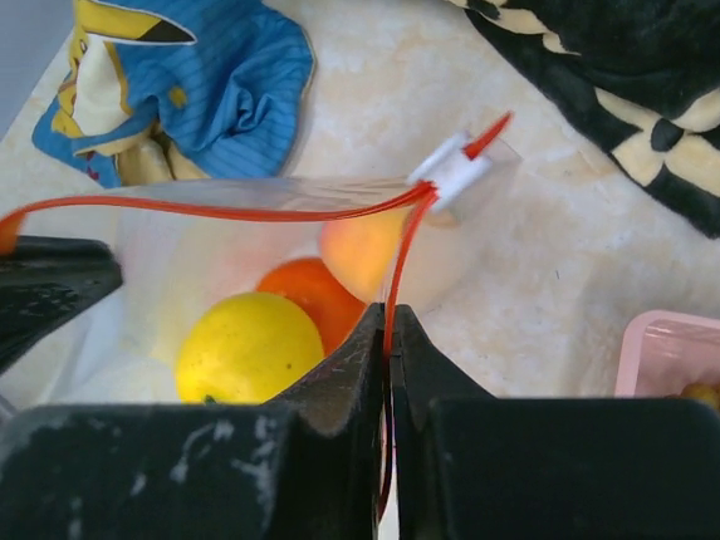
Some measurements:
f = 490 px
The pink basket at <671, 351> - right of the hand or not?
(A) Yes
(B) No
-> A
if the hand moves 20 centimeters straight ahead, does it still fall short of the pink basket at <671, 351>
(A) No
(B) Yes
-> A
